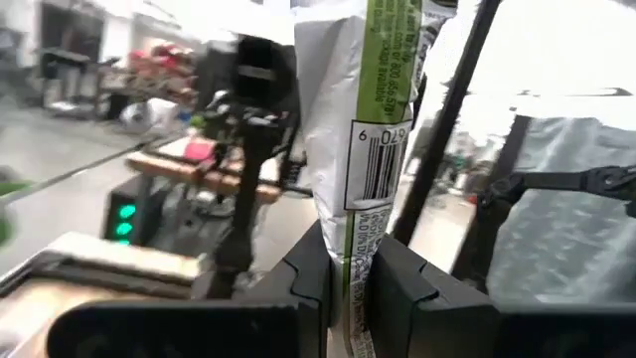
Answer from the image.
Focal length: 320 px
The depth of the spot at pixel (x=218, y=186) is 178 cm.
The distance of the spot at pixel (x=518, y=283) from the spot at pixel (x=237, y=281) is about 241 cm.
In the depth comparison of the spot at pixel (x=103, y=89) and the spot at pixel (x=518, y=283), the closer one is the spot at pixel (x=518, y=283).
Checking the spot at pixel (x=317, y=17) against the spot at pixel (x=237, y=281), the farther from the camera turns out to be the spot at pixel (x=237, y=281).
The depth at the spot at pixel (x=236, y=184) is 180 cm.
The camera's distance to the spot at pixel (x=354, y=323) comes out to 9 cm.
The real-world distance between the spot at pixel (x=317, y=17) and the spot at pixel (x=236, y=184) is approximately 179 cm.
